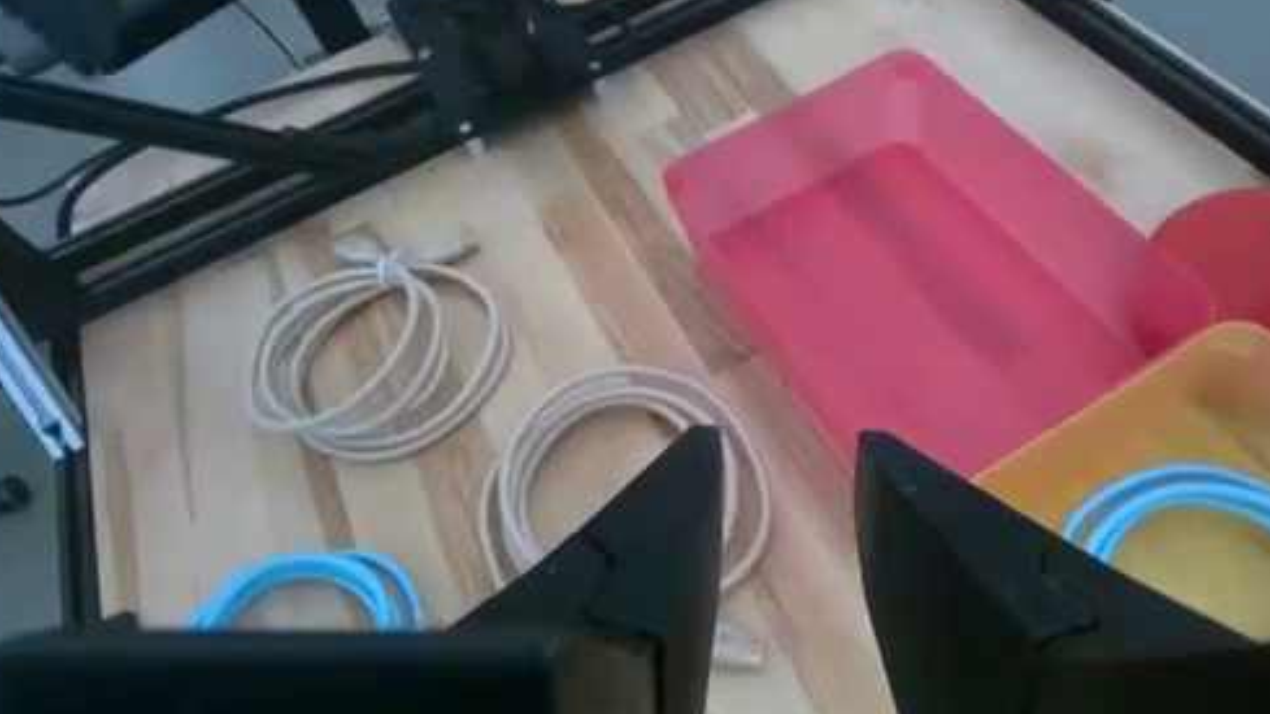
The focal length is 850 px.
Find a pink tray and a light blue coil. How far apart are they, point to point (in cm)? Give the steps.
Pink tray: at (954, 299), depth ≈ 50.0 cm
Light blue coil: at (1180, 484), depth ≈ 38.7 cm
Gap in the image plane ≈ 11.4 cm
Depth gap = 50.0 - 38.7 = 11.3 cm
Distance = sqrt(gap in the image plane^2 + depth gap^2) = sqrt(11.4^2 + 11.3^2) = 16.1 cm
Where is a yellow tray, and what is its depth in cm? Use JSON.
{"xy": [1232, 406], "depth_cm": 42.3}
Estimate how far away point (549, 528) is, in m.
0.46
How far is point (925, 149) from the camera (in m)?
0.57
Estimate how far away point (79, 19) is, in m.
0.24
